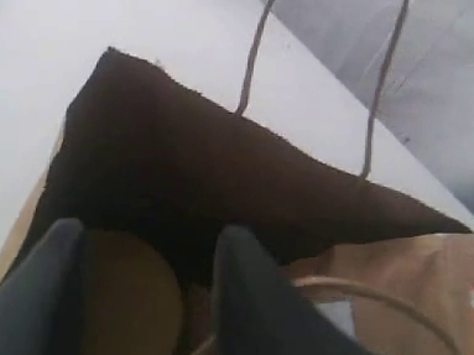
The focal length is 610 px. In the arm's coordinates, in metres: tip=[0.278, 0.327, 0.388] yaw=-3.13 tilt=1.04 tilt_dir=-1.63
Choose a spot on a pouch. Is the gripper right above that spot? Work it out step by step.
Pouch: pixel (430, 293)
Where the gripper would land: below the picture
Error right in the picture ≈ 0.148 m
Error up in the picture ≈ 0.060 m
Picture right, in the arm's axes = (cos(yaw), sin(yaw)) = (cos(-3.13), sin(-3.13)) = (-1.000, -0.012)
Picture up, in the arm's axes = (-sin(yaw), cos(yaw)) = (0.012, -1.000)
Move = error right × picture right + error up × picture up = 0.148 × (-1.000, -0.012) + 0.060 × (0.012, -1.000) = (-0.147, -0.062) m
New position = tip + move = (0.278, 0.327) + (-0.147, -0.062) = (0.131, 0.265) m
Length of the move = √((-0.147)² + (-0.062)²) = 0.160 m
Lined up (within 0.02 m)? 0.160 ≥ 0.02, so no
